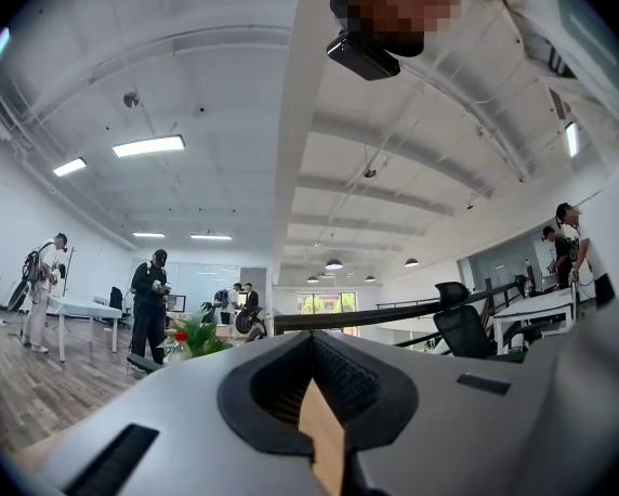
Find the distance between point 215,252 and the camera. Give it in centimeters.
541.0 cm
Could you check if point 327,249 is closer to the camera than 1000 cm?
yes
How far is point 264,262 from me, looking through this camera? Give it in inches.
229.2 in
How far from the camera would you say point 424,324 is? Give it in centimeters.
537.9 cm
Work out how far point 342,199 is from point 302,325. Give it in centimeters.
414.7 cm
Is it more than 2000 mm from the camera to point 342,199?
yes
